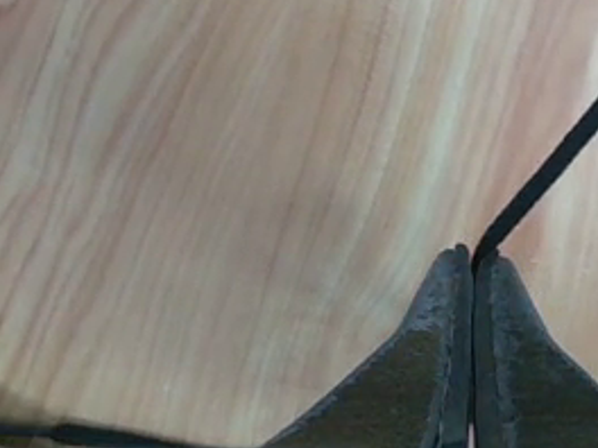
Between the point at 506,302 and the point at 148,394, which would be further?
the point at 148,394

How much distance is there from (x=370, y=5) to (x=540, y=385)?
114 mm

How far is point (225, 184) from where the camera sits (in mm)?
208

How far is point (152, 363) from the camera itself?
0.741 ft

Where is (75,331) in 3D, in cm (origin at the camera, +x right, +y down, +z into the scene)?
(-4.7, 2.3, 22.6)

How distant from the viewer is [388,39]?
191mm

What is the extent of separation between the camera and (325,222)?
0.207 metres

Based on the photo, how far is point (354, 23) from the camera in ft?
0.627

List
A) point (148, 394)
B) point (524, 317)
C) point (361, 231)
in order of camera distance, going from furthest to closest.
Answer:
point (148, 394), point (361, 231), point (524, 317)

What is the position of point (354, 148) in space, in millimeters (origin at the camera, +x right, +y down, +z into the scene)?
(12, -16, 200)

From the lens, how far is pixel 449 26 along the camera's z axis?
18.8 centimetres

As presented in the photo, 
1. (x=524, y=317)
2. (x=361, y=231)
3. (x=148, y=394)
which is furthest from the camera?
(x=148, y=394)

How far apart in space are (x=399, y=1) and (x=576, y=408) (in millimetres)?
118

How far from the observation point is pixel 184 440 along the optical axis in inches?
9.11

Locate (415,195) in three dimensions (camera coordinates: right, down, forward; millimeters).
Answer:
(24, -6, 201)

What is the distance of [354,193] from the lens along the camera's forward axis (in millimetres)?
203

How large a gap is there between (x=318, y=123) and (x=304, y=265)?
1.23 inches

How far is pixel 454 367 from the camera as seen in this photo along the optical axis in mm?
98

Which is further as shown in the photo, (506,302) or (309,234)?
(309,234)

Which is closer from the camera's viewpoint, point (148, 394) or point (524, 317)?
point (524, 317)

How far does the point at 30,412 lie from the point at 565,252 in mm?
124

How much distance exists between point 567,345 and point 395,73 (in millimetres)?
69
